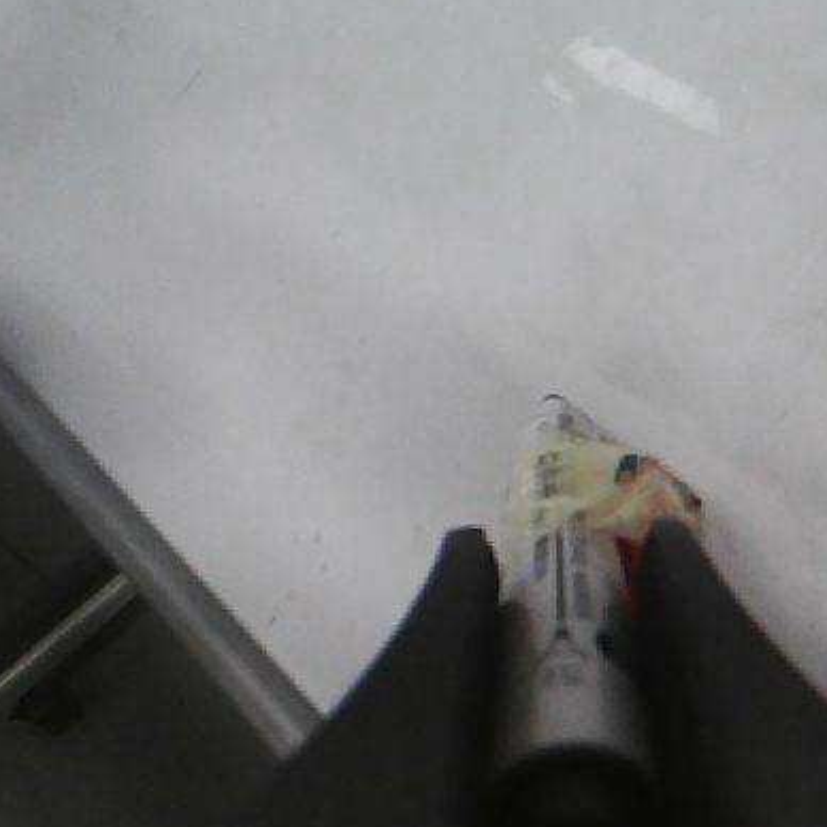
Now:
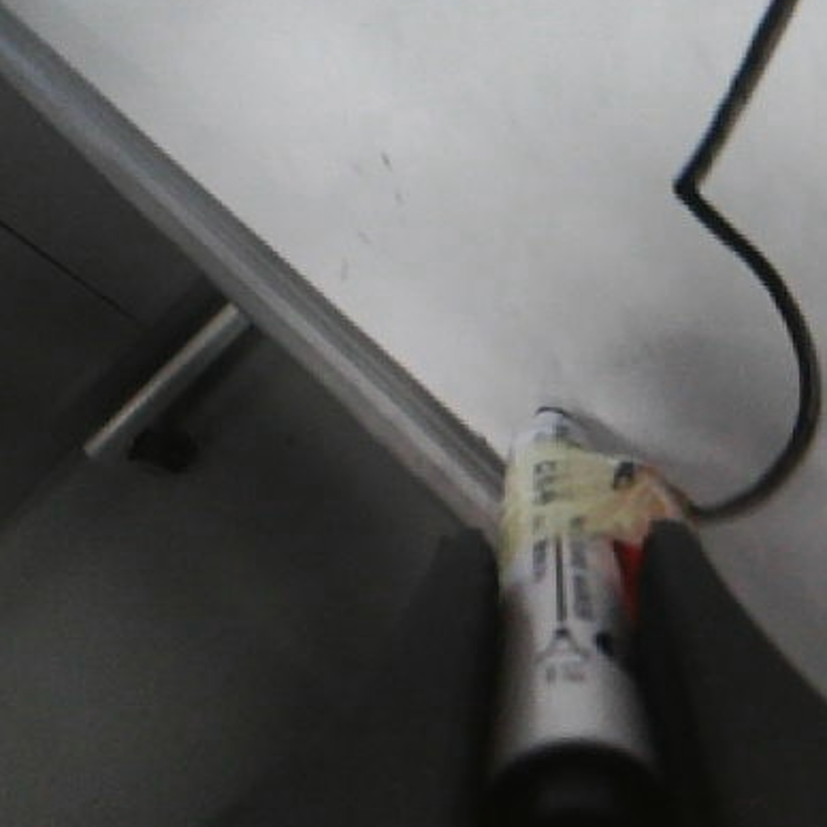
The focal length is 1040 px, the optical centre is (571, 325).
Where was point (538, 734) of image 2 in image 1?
moved
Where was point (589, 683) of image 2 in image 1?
moved
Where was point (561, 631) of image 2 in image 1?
moved
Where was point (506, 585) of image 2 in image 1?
on the gripper
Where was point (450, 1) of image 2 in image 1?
[407, 439]
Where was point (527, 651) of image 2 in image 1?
moved
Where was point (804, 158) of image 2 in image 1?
hidden
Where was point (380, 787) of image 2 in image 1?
on the gripper
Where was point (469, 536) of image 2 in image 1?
on the gripper
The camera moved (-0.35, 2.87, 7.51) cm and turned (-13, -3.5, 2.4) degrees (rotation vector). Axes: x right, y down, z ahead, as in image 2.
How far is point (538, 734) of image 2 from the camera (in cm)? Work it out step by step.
Match in image 1: it moved, so can't triangulate
Estimated depth ≈ 8.8 cm
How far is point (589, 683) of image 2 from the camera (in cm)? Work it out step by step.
Match in image 1: it moved, so can't triangulate
Estimated depth ≈ 9.3 cm
